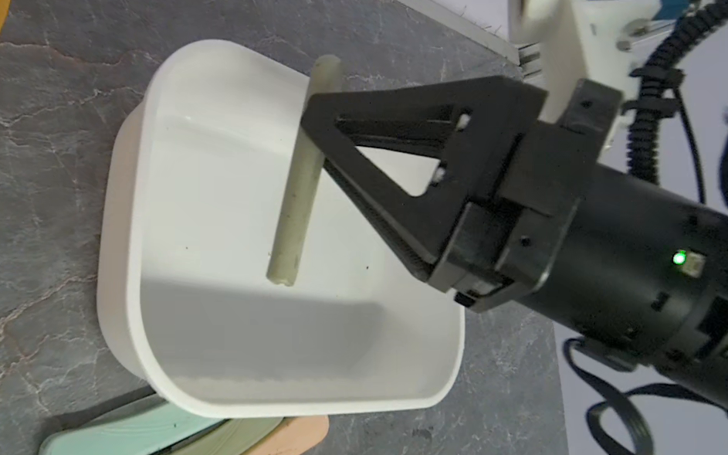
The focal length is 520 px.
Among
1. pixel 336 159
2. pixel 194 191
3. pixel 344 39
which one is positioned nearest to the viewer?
pixel 336 159

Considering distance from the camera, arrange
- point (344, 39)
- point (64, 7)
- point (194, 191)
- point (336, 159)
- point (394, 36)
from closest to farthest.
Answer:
point (336, 159) → point (64, 7) → point (194, 191) → point (344, 39) → point (394, 36)

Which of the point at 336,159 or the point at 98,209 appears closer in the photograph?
the point at 336,159

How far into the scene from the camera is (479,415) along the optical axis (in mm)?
500

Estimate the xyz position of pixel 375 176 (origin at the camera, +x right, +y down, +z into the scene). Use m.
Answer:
(0.003, -0.016, 0.177)

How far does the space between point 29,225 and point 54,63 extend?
0.259 feet

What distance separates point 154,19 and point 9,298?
0.167 metres

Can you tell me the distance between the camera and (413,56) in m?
0.495

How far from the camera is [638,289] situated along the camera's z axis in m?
0.165

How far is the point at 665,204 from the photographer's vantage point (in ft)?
0.559

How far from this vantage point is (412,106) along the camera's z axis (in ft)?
0.612

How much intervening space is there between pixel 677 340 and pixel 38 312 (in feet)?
0.787

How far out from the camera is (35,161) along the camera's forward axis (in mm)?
223

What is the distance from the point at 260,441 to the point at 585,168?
0.226 meters

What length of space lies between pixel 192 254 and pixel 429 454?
259 millimetres

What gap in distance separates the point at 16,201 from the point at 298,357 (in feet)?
0.636

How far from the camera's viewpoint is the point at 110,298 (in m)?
0.208

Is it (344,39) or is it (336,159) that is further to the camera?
(344,39)

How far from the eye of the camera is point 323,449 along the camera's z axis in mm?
348

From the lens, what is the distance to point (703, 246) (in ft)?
0.545

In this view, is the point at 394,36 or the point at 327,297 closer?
the point at 327,297

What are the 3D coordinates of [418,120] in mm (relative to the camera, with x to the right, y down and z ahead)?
(18, -35, 190)

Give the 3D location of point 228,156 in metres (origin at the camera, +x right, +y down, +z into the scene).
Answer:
(-0.085, -0.041, 0.314)
